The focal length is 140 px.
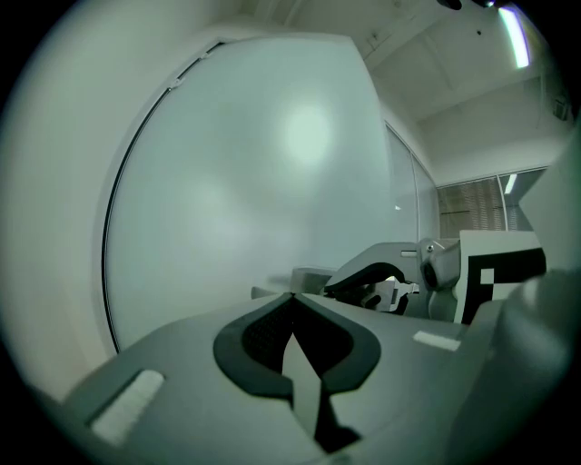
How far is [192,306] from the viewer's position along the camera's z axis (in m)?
0.405

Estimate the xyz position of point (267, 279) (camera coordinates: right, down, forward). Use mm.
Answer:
(-94, 195, 523)

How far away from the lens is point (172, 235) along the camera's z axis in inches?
15.15

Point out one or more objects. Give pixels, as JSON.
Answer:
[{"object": "glass", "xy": [227, 163]}]

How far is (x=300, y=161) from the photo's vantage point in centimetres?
58.7

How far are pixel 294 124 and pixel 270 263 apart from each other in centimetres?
65.5

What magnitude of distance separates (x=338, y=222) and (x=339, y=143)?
45.3 centimetres

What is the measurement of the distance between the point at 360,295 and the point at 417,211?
1.551m

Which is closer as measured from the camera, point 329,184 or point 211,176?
point 211,176

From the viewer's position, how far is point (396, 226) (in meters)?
0.898

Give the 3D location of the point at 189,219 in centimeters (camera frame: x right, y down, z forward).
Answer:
(-35.3, -3.9, 41.3)

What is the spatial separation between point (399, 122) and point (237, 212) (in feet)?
6.605

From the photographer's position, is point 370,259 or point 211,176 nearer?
point 370,259

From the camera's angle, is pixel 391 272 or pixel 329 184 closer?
pixel 391 272

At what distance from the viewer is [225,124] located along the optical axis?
0.456 m

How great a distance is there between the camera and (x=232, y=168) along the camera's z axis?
1.558 ft

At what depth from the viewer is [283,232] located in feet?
1.802

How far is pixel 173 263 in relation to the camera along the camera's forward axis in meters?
0.385
